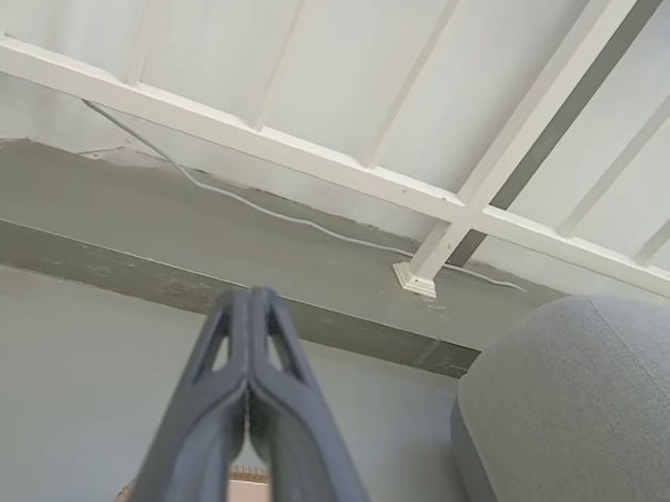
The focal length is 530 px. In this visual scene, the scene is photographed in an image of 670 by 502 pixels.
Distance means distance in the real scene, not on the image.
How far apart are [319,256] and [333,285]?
0.08 metres

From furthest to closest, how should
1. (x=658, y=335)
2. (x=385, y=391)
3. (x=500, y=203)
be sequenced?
(x=500, y=203), (x=385, y=391), (x=658, y=335)

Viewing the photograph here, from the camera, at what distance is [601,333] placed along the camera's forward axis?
624 millimetres

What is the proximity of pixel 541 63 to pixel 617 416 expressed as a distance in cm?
74.5

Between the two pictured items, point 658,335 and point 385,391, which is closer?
point 658,335

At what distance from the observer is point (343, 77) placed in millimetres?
1008

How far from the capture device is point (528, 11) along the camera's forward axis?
3.331 ft

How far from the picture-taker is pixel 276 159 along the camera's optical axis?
2.649 feet

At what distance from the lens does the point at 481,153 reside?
1.18 meters

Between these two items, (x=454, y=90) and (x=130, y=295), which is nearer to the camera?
(x=130, y=295)

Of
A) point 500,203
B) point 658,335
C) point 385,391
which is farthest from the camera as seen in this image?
point 500,203

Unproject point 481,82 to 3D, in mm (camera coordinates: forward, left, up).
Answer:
(1078, -269, 319)

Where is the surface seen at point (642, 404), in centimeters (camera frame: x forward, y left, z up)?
(55.0, -28.8, -14.7)

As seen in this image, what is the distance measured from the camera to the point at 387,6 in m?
0.95

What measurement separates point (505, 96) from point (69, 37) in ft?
2.66

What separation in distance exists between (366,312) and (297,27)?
0.44 meters

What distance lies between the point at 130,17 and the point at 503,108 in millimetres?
731

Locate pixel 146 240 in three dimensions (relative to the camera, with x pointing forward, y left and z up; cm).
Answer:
(75.5, 28.1, 1.8)

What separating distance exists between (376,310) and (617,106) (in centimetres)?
60.8

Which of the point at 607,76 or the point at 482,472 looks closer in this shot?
the point at 482,472

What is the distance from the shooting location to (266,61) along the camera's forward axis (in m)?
0.97

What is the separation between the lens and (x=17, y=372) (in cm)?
55.6

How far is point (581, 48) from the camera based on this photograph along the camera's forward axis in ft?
2.69
